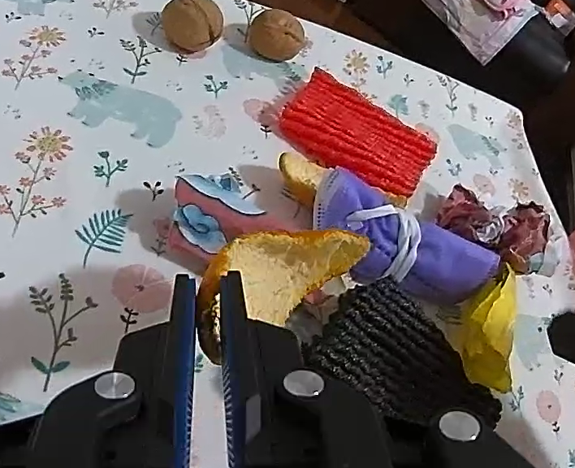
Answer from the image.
Question: What is the depth value of the orange peel at (x=279, y=263), in cm?
Answer: around 15.1cm

Question: What is the depth value of the spot at pixel (x=519, y=11), in cm?
Answer: around 135.5cm

Question: What is the depth value of the spot at pixel (x=456, y=216), in cm?
Answer: around 26.6cm

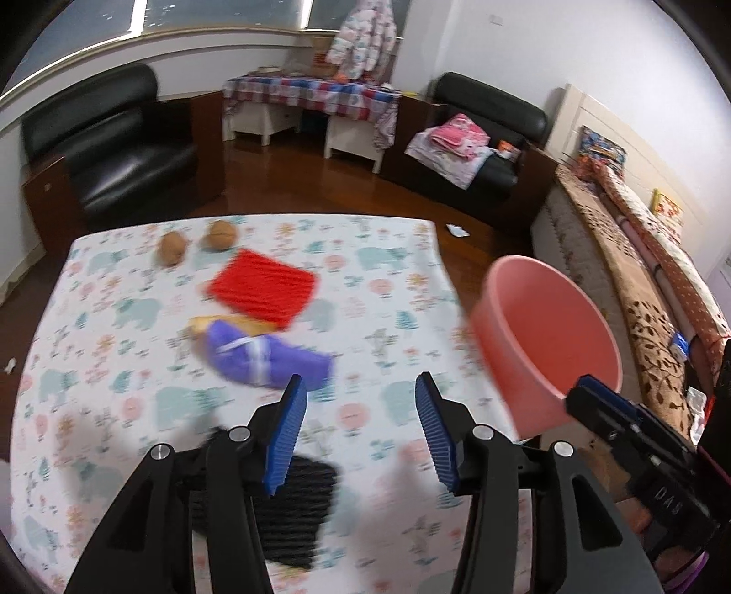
Question: What is the depth value of the flowered tablecloth at (x=378, y=292), in cm?
Answer: around 28.7cm

Question: What is the depth value of the purple pouch at (x=265, y=357), in cm?
Answer: around 18.8cm

Question: What is the depth value of the paper scrap at (x=457, y=230), in cm?
Answer: around 132.3cm

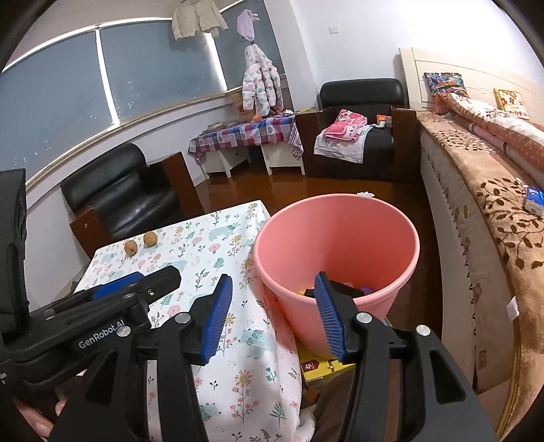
Question: What is the depth value of the pink bucket at (x=340, y=217), in cm?
Answer: around 35.8cm

Question: What is the depth value of the spot at pixel (x=314, y=170), in cm?
Answer: around 163.9cm

Question: What is the depth value of the spot at pixel (x=113, y=328), in cm?
Answer: around 6.5cm

